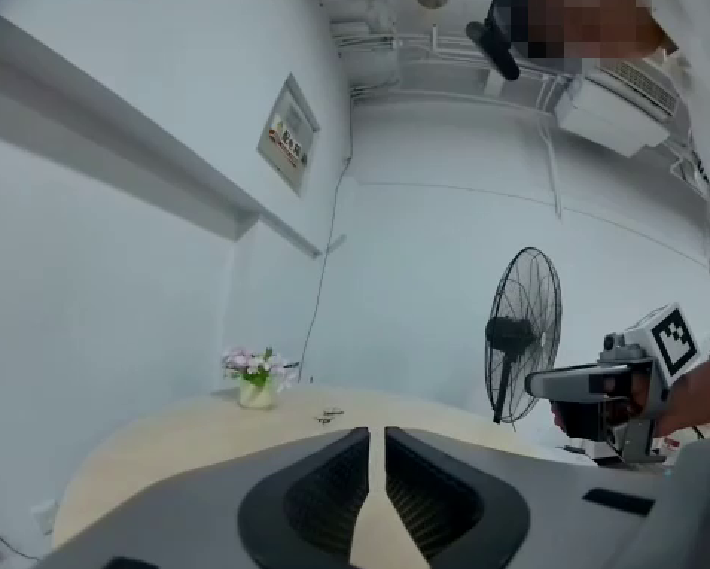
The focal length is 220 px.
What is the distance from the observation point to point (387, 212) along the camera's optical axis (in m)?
1.702

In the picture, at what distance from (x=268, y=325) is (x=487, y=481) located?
1250 millimetres

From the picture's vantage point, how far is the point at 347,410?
637mm

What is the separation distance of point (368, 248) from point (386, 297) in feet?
1.301

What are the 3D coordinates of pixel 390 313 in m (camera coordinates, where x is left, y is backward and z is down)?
(-0.251, -1.554, 0.203)

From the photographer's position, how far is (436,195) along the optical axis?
163.5cm

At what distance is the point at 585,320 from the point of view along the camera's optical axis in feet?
3.935

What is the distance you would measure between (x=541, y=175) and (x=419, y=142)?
3.529ft

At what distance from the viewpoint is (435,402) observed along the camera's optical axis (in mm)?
742

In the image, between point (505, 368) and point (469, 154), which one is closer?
point (505, 368)

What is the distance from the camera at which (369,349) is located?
1541 millimetres

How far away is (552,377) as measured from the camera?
0.528ft

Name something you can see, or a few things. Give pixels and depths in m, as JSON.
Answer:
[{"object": "thin slit", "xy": [377, 438], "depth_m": 0.463}]

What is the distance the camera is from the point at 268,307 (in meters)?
1.171

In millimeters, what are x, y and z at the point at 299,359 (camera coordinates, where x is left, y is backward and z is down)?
(404, -1544, 534)

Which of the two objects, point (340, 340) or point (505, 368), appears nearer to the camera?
point (505, 368)

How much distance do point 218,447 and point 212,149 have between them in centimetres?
86.2
